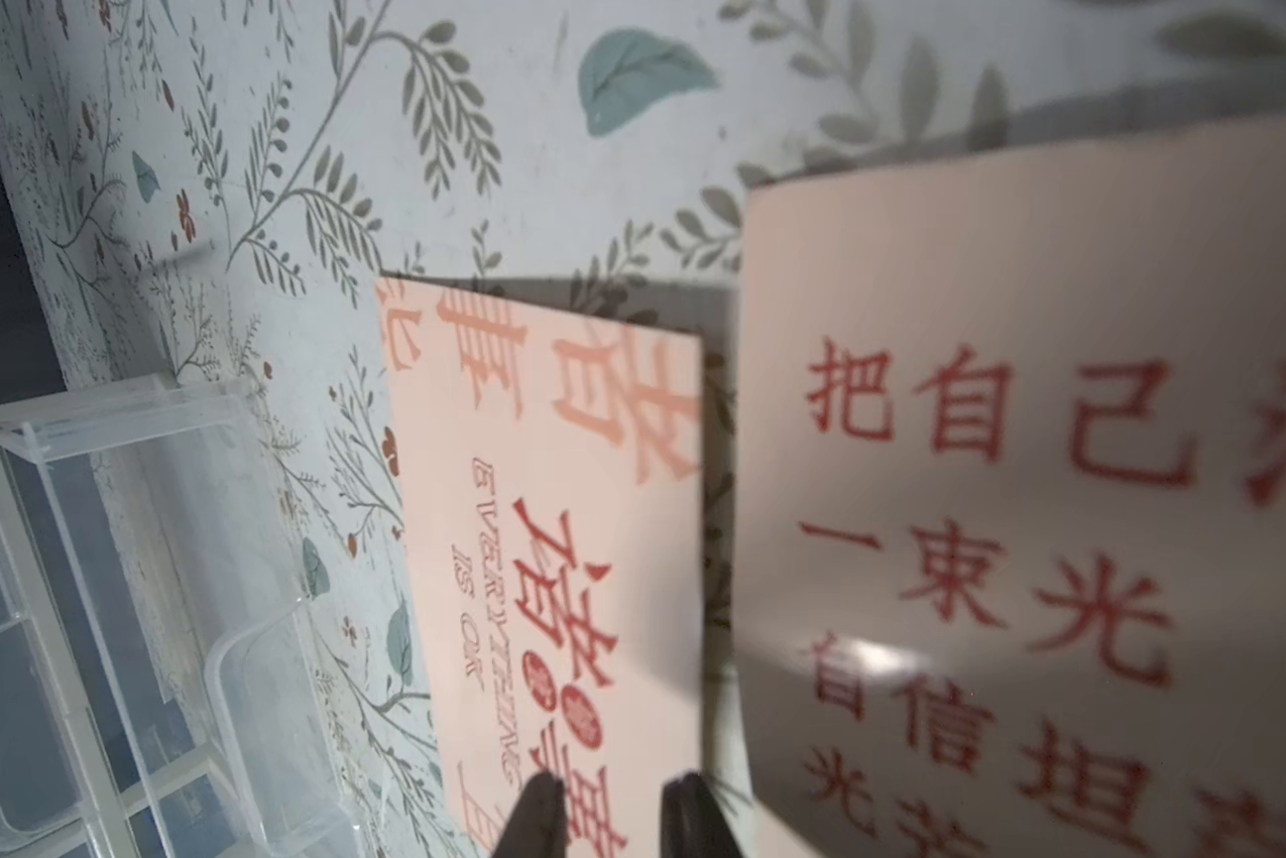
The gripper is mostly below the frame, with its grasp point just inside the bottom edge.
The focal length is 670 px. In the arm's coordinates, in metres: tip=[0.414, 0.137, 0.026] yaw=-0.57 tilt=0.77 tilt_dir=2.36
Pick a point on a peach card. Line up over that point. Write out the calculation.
Peach card: pixel (547, 428)
Spot straight below the gripper: (699, 745)
Error right in the image ≈ -0.035 m
Error up in the image ≈ 0.042 m
Image right, in the arm's axes = (cos(yaw), sin(yaw)) = (cos(-0.57), sin(-0.57)) = (0.842, -0.540)
Image up, in the arm's axes = (-sin(yaw), cos(yaw)) = (0.540, 0.842)
Move = error right × image right + error up × image up = -0.035 × (0.842, -0.540) + 0.042 × (0.540, 0.842) = (-0.007, 0.054) m
Goal = tip + move = (0.414, 0.137) + (-0.007, 0.054) = (0.407, 0.191) m
Length of the move = √((-0.007)² + 0.054²) = 0.054 m
Lined up already (within 0.02 m)? 0.054 ≥ 0.02, so no
